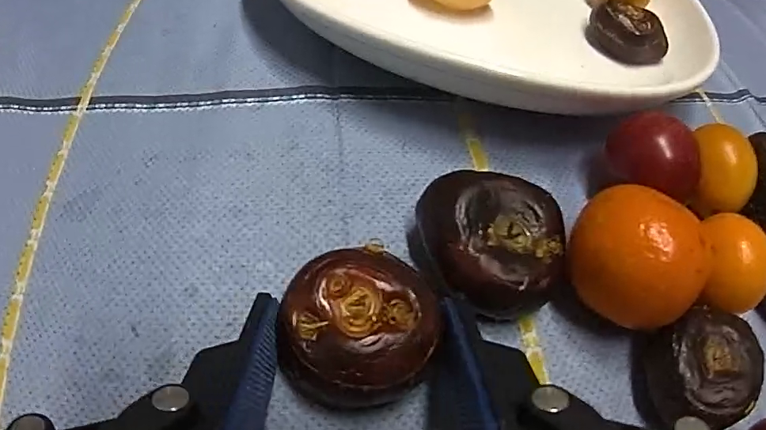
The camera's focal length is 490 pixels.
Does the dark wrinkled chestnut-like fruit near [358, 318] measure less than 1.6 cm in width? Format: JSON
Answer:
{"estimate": false}
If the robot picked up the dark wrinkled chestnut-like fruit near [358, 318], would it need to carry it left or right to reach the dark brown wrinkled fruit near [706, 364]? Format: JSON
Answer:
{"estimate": "right"}
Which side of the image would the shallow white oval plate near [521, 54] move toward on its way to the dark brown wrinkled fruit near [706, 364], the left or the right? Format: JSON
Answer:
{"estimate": "right"}
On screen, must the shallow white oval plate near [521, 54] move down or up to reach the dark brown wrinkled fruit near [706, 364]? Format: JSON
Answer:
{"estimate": "down"}
